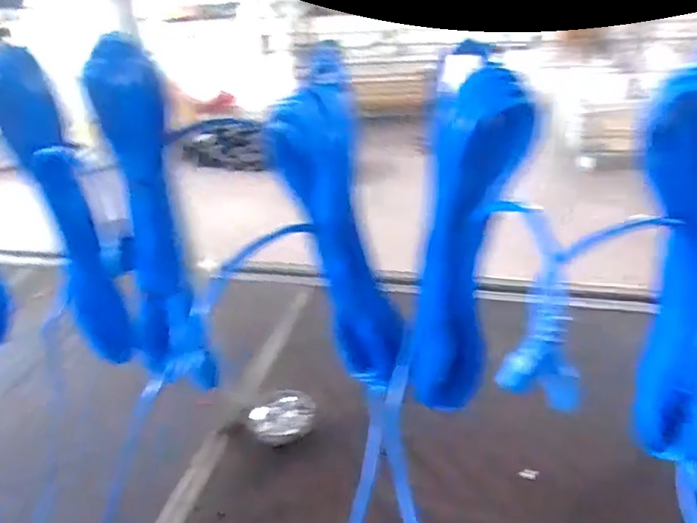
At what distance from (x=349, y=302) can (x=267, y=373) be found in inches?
23.78

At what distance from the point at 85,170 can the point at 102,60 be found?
0.121 meters

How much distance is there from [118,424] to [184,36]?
1.875ft

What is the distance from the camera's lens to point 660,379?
0.529 metres

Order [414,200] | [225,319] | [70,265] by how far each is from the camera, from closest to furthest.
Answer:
[414,200] → [70,265] → [225,319]

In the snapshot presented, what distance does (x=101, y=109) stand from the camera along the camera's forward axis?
512mm

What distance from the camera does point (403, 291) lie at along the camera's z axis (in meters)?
0.582

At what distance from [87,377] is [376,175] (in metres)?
0.581

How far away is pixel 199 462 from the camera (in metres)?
0.967

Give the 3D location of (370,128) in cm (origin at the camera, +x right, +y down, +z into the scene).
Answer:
(1.9, -11.6, 50.7)

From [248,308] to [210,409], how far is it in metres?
0.201

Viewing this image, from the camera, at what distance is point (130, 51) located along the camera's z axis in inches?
20.16

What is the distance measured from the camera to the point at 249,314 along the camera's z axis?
1.131m

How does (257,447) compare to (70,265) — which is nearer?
(70,265)

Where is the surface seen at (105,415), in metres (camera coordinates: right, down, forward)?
(-0.365, 0.232, 0.880)

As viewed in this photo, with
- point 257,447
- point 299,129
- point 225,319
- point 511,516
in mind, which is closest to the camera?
point 299,129

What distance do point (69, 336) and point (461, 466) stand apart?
0.636 metres

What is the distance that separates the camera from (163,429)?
95.3 centimetres

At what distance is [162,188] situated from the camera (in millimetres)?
584

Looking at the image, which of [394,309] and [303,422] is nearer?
[394,309]

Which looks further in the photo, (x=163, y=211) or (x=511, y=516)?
(x=511, y=516)

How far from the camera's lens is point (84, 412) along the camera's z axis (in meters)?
0.860

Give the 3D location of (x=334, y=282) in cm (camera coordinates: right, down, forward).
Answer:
(-1.4, 2.1, 58.1)
